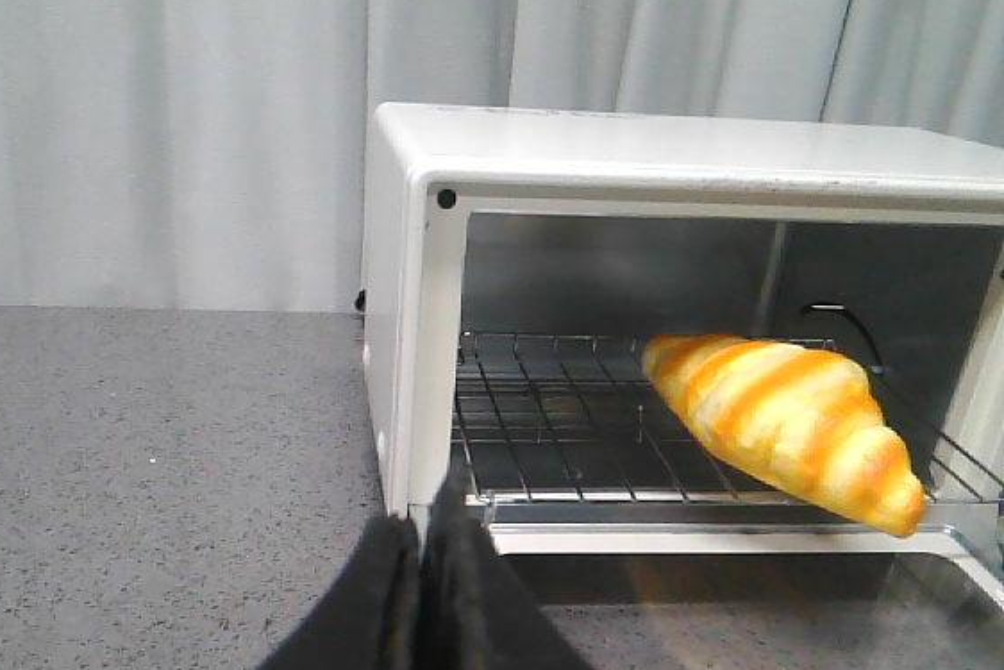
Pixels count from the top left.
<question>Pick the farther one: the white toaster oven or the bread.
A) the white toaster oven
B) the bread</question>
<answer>A</answer>
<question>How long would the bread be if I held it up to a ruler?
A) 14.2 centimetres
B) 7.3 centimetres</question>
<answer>A</answer>
